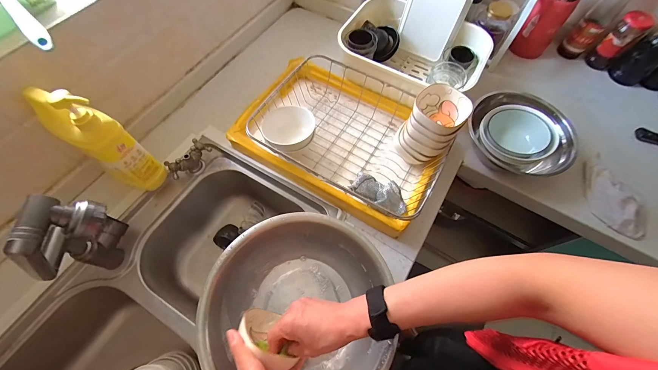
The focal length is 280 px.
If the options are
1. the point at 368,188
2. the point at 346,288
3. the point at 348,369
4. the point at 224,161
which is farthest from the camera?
the point at 224,161

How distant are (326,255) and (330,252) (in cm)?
1.1

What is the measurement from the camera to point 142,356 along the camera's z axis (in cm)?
65.8

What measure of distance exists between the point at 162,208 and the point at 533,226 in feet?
3.414

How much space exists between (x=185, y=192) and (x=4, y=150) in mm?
290

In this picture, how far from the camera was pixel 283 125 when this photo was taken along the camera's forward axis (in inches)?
23.25

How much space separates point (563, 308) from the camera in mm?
231

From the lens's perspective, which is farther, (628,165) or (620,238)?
(628,165)

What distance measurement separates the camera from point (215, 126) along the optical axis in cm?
70.6

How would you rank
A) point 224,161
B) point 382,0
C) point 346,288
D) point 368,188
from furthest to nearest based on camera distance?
point 382,0 → point 224,161 → point 368,188 → point 346,288

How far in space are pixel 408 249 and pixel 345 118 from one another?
341 millimetres

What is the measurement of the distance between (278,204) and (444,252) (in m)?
0.827

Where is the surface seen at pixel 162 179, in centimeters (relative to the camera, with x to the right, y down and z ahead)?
(-35.3, -1.2, 59.3)

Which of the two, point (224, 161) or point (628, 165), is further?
point (628, 165)

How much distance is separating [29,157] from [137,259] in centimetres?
26.5

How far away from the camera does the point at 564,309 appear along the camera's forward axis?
0.230 m

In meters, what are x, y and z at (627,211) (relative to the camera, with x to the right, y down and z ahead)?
(0.626, 0.057, 0.587)

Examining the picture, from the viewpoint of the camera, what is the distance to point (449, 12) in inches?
26.44

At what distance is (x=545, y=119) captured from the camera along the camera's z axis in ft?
2.005

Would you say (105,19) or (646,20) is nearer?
(105,19)

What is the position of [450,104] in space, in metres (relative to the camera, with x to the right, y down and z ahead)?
(0.232, -0.154, 0.533)

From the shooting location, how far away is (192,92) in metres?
0.753

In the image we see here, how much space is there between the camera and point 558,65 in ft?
2.787
